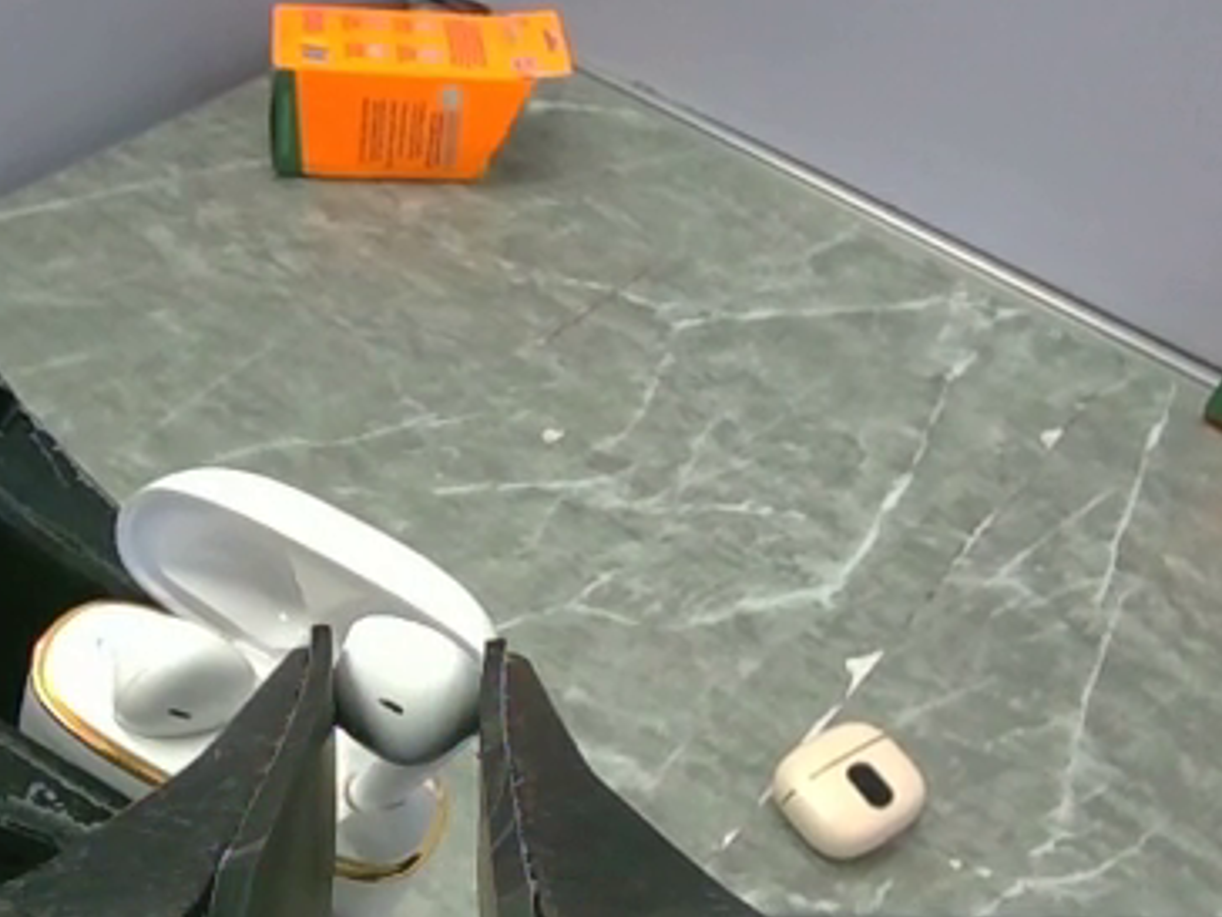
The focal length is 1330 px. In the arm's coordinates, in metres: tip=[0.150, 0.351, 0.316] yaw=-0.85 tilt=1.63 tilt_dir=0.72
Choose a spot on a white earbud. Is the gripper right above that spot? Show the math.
White earbud: pixel (417, 676)
Where the gripper would land: (406, 684)
Offset right in the image ≈ 0.001 m
Offset up in the image ≈ -0.003 m
Image right, in the arm's axes = (cos(yaw), sin(yaw)) = (cos(-0.85), sin(-0.85)) = (0.660, -0.751)
Image up, in the arm's axes = (-sin(yaw), cos(yaw)) = (0.751, 0.660)
Move = offset right × image right + offset up × image up = 0.001 × (0.660, -0.751) + (-0.003) × (0.751, 0.660) = (-0.002, -0.003) m
Target = tip + move = (0.150, 0.351) + (-0.002, -0.003) = (0.148, 0.348) m
Distance to move = √((-0.002)² + (-0.003)²) = 0.004 m
Lined up (within 0.02 m)? 0.004 < 0.02, so yes
